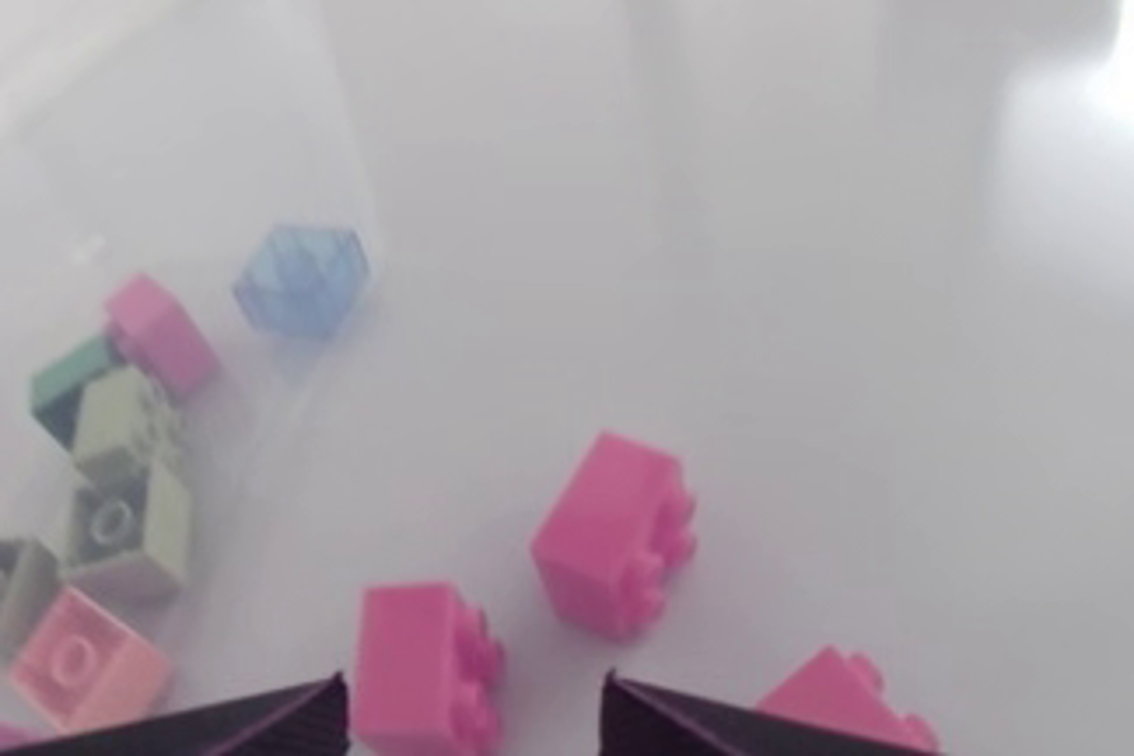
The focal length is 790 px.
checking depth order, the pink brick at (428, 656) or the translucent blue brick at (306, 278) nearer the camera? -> The pink brick.
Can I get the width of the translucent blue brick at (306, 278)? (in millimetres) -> Approximately 41 millimetres.
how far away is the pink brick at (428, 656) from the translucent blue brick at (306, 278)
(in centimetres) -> Approximately 14.0 centimetres.
